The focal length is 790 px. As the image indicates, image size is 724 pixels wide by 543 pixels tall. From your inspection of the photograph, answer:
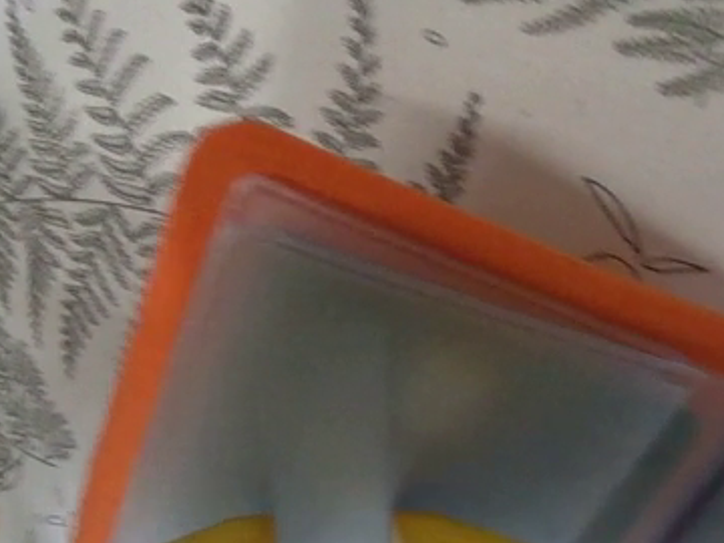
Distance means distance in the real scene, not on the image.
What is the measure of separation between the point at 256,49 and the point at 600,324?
7.1 centimetres

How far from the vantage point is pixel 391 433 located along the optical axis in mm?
98

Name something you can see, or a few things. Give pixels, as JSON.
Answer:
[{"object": "open card holder", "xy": [278, 184]}]

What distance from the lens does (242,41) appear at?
12.9 centimetres

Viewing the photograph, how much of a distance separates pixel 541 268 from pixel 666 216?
0.016 meters

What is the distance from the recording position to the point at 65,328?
0.175 meters

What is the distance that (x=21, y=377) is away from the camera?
0.189 metres

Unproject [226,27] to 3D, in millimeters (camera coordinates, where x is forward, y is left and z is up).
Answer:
(131, 23, 41)

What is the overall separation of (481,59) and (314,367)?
47 mm

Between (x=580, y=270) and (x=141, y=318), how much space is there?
0.291 feet

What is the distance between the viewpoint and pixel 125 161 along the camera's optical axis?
15.2cm

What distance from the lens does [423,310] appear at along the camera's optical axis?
0.310ft

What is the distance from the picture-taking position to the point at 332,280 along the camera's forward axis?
0.308 feet

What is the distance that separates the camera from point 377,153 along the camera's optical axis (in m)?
0.119

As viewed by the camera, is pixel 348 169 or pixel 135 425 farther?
pixel 135 425

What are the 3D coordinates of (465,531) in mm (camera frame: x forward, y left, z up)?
(84, -11, -28)

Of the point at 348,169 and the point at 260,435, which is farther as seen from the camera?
the point at 348,169

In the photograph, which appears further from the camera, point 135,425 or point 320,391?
point 135,425
